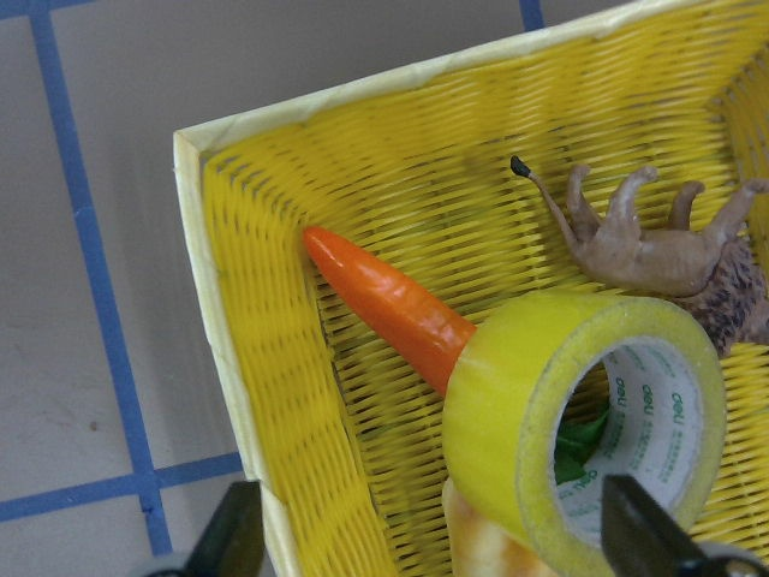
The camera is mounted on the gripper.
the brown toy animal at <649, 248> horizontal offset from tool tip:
10.2 centimetres to the right.
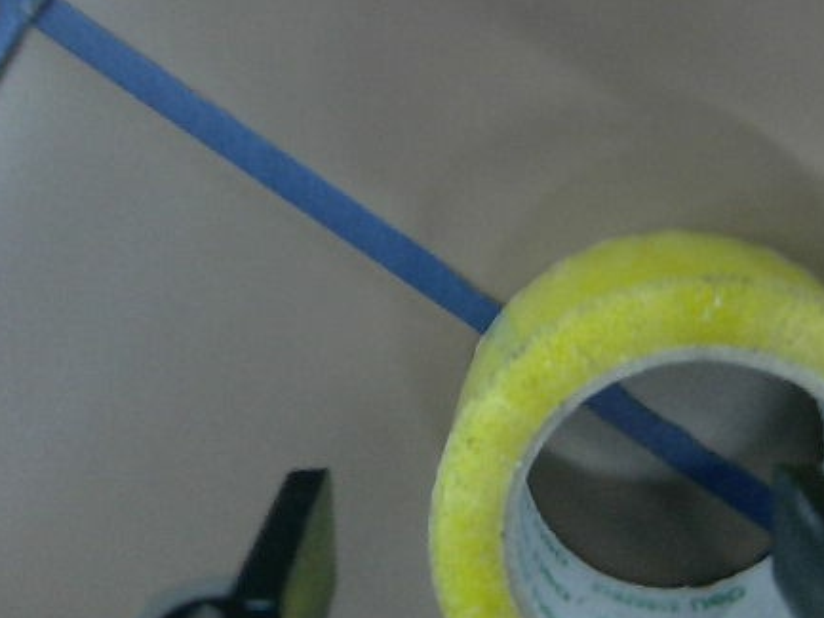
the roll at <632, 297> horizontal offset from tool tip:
1.8 centimetres to the right.
